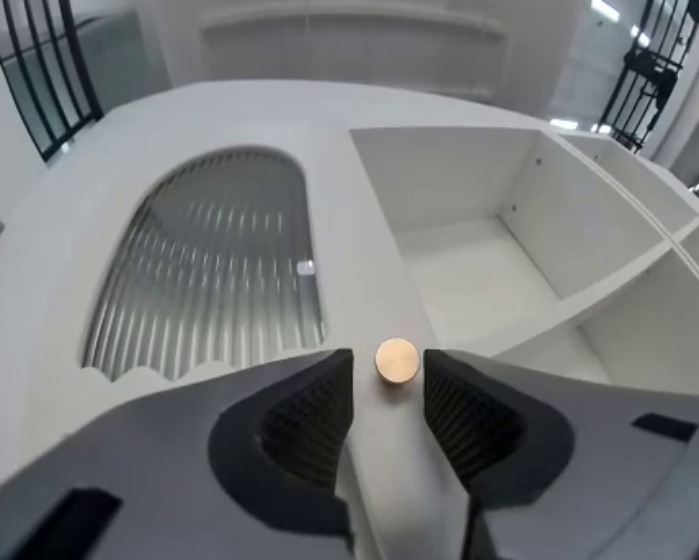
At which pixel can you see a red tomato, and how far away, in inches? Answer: no red tomato visible
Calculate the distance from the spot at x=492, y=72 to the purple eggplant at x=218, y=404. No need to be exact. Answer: can't see any purple eggplant
If I drew a straight line from the knob at x=397, y=363 to the spot at x=490, y=128, how long would it be? No need to be exact. Answer: approximately 16 inches
